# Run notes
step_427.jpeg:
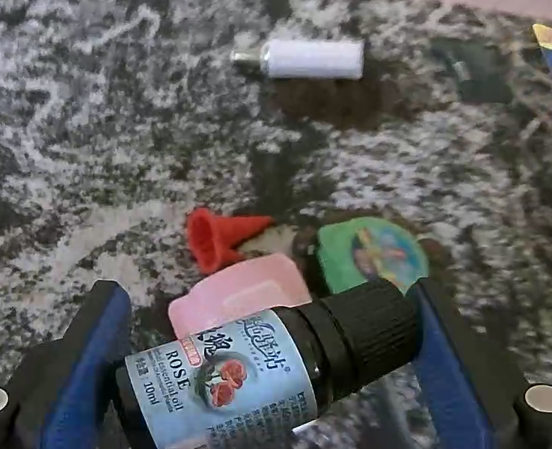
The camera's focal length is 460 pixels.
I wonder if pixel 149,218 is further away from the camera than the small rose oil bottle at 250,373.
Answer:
yes
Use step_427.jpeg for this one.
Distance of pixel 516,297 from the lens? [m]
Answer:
The depth is 0.292 m.
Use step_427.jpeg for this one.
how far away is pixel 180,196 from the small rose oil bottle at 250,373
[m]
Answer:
That's roughly 0.222 m.
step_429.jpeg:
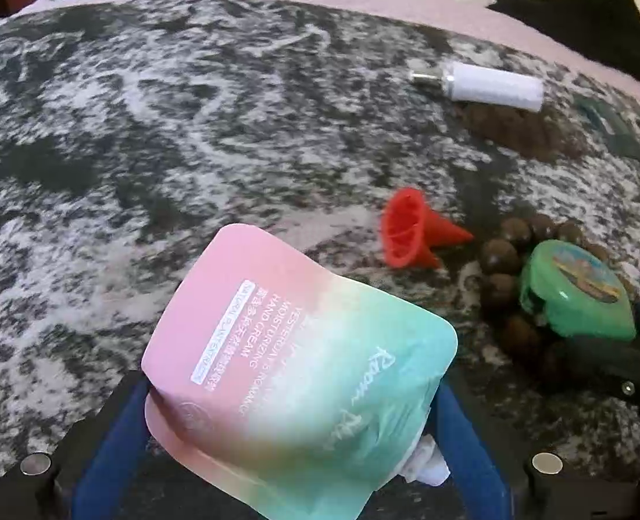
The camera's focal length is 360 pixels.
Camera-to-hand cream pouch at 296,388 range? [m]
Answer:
About 0.095 m from the camera.
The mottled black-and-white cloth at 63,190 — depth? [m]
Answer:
Its depth is about 0.161 m.
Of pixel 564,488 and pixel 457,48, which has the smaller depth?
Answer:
That's pixel 564,488.
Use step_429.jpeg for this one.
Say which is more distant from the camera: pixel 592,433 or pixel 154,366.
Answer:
Pixel 592,433 is deeper.
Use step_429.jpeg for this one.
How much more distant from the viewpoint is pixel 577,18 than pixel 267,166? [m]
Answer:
0.289 m more distance.
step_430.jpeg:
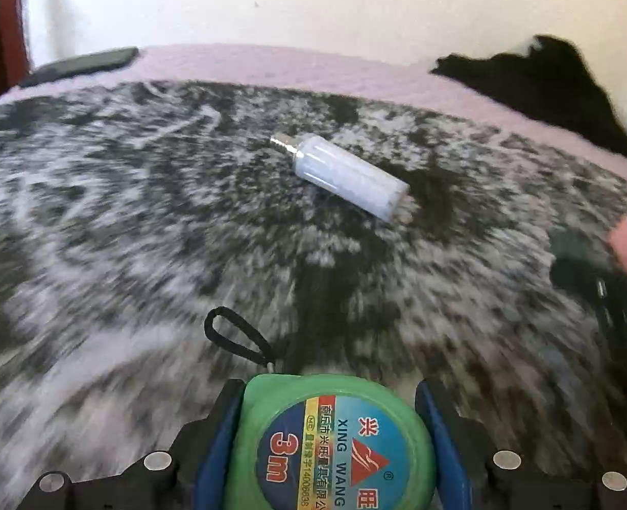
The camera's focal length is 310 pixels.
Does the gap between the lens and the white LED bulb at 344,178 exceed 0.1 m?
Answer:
yes
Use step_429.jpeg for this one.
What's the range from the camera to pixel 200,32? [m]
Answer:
0.265 m.
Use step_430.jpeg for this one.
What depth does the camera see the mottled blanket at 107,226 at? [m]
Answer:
It's roughly 0.176 m from the lens.
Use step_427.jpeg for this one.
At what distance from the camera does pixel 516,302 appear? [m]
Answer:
Looks like 0.290 m.
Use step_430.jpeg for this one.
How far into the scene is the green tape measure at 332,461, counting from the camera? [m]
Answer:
Around 0.080 m.
